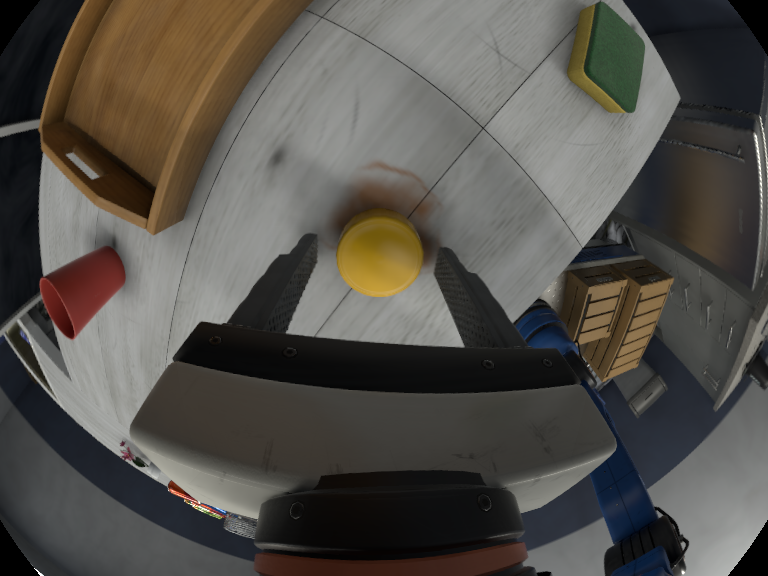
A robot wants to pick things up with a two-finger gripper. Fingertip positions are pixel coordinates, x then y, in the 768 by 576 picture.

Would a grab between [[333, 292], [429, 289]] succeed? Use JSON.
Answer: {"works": false, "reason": "slips"}

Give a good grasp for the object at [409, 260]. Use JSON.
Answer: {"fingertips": [[326, 252], [433, 247]]}

